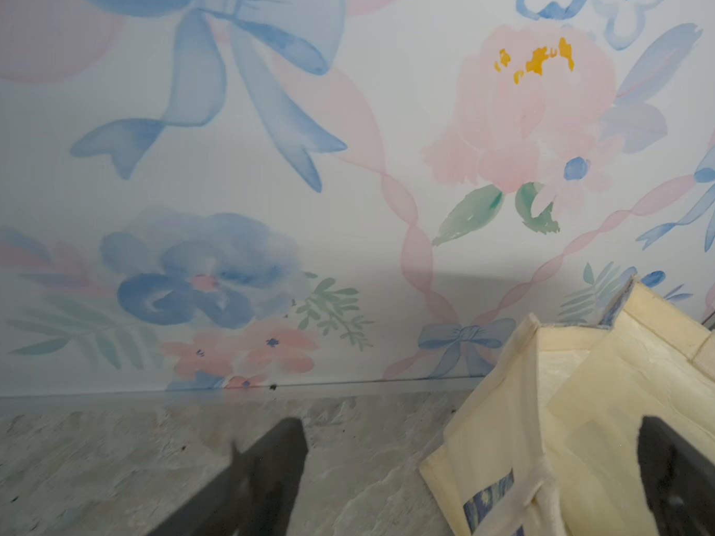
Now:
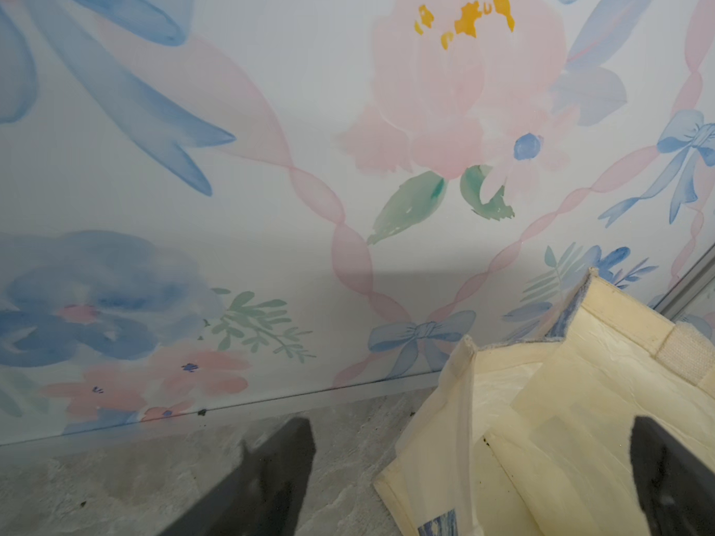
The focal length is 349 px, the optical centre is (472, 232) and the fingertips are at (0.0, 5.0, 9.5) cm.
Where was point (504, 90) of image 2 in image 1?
[561, 119]
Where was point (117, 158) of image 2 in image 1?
[261, 158]
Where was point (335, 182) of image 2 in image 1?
[415, 188]
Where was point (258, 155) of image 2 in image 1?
[360, 162]
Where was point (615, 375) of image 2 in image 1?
[653, 377]
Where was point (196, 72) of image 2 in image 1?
[330, 95]
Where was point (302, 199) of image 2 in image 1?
[387, 201]
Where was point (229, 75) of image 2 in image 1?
[352, 98]
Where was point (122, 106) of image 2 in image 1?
[274, 118]
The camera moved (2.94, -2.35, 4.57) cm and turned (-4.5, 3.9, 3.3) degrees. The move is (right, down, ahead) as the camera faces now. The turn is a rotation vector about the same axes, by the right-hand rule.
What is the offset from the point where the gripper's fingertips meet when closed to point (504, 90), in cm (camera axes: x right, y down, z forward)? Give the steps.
In image 1: (561, 119)
Lens distortion: small
Corrected for the turn = (561, 119) rotated by (4.5, -3.9, -3.3) degrees = (531, 85)
Disparity in x = 531 - 504 = 27 px
Pixels from centre = 531 - 472 = 59 px
Depth = (focal length · move right - pixels from centre · move ahead) / disparity = (349 · 2.94 - 59 · 4.57) / 27 = (1026.06 - 269.63) / 27 = 756.43 / 27 = 28.0 cm
Right of the camera ≈ 2.6 cm
Down from the camera ≈ -10.8 cm
Offset = (right, down, depth) - fingertips = (2.6, -10.8, 28.0) - (0.0, 5.0, 9.5) = (2.6, -15.8, 18.5) cm
Would the fingertips close on that exact spot? no
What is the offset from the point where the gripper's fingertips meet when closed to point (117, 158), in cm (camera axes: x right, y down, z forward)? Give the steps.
In image 1: (261, 158)
Lens distortion: small
Corrected for the turn = (261, 158) rotated by (4.5, -3.9, -3.3) degrees = (217, 139)
Disparity in x = 217 - 117 = 100 px
Pixels from centre = 217 - 472 = -255 px
Depth = (focal length · move right - pixels from centre · move ahead) / disparity = (349 · 2.94 - (-255) · 4.57) / 100 = (1026.06 - (-1165.35)) / 100 = 2191.41 / 100 = 21.9 cm
Right of the camera ≈ -22.3 cm
Down from the camera ≈ -4.4 cm
Offset = (right, down, depth) - fingertips = (-22.3, -4.4, 21.9) - (0.0, 5.0, 9.5) = (-22.3, -9.4, 12.4) cm
Would the fingertips close on that exact spot? no
